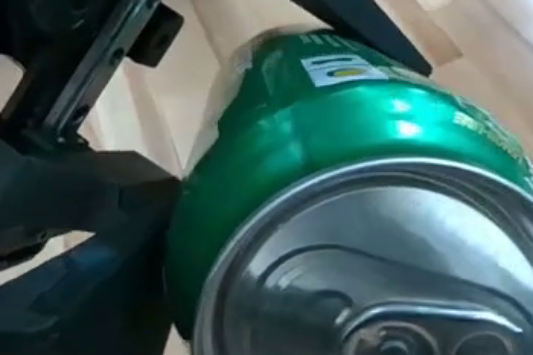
The gripper tips — how far from the placed can at (378,284)? Answer: 44 mm
